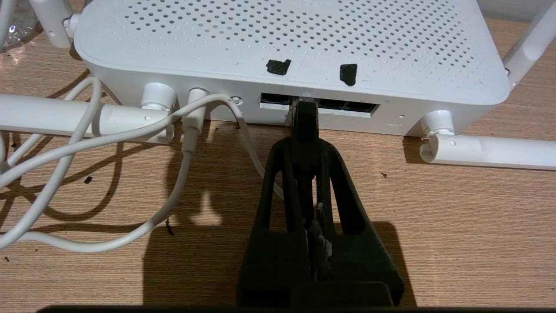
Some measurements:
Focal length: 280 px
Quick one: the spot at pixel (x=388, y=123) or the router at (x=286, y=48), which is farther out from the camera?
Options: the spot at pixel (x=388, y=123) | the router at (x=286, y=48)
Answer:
the spot at pixel (x=388, y=123)
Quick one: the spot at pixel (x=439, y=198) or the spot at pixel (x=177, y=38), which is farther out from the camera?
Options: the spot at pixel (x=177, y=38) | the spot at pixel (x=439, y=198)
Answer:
the spot at pixel (x=439, y=198)
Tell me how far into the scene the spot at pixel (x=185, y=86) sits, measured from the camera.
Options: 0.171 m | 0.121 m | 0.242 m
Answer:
0.121 m
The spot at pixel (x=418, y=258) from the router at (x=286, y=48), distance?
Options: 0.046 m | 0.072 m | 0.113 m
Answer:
0.113 m
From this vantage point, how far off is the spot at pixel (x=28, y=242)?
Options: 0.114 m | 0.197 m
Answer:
0.114 m
